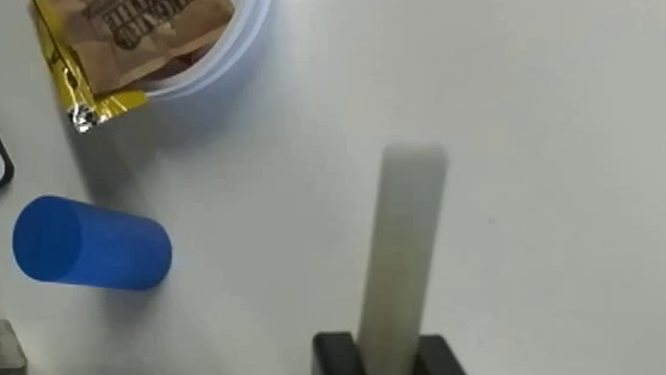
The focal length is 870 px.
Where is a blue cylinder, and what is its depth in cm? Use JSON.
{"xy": [91, 246], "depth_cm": 29.9}
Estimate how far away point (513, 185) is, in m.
0.292
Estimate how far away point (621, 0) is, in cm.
27.9
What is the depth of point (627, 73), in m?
0.277
